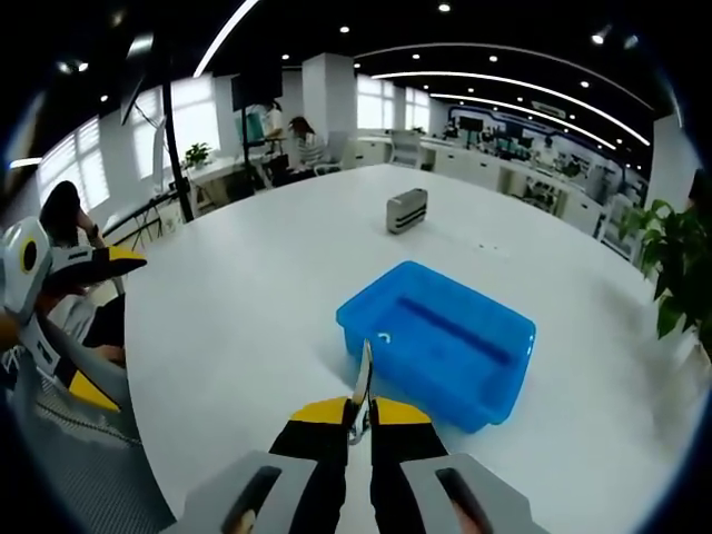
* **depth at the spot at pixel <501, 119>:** 394.2 cm.
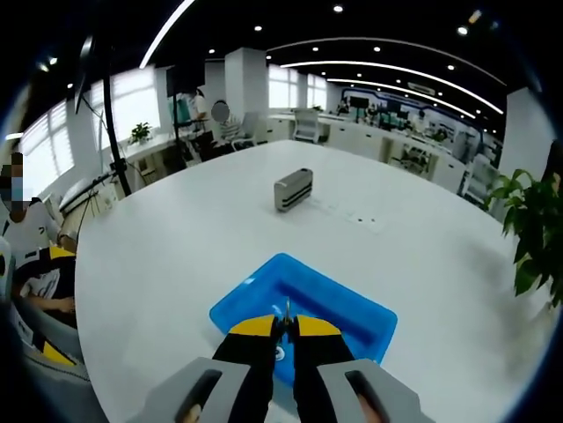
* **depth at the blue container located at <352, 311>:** 19.4 cm.
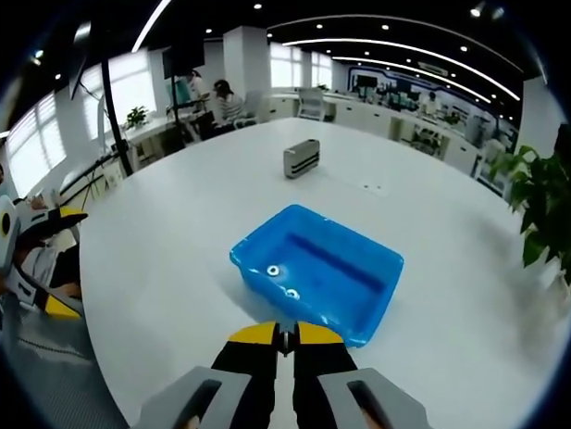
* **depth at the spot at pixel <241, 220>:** 32.8 cm.
